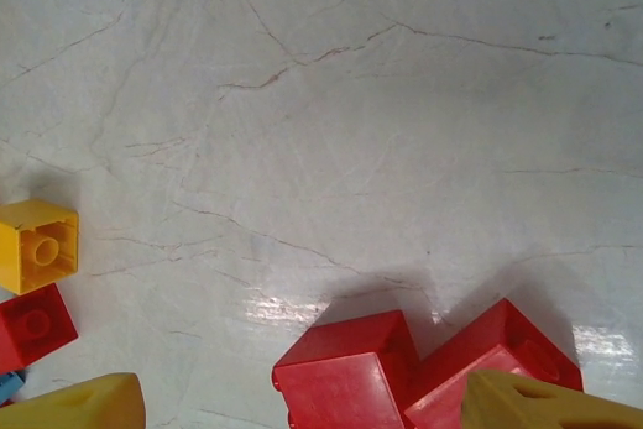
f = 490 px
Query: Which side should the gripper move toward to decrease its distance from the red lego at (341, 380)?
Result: right
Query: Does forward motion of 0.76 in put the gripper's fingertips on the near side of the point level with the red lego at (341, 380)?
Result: yep
